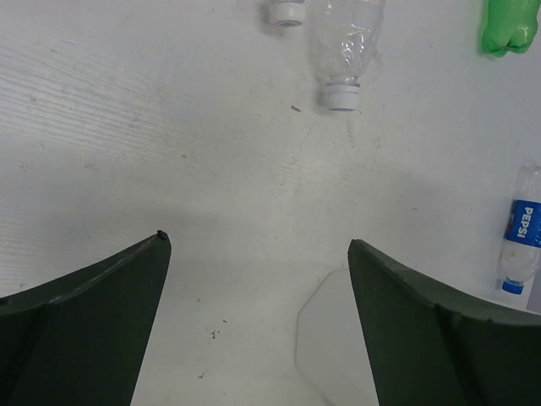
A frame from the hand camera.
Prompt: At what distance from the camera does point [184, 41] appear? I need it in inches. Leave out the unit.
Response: 11

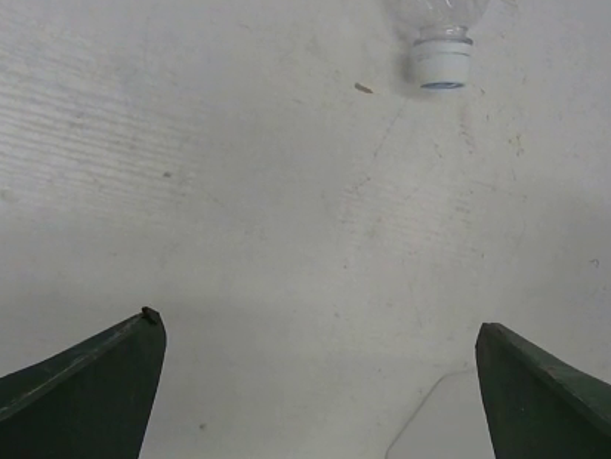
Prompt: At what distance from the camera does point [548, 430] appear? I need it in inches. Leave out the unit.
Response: 4

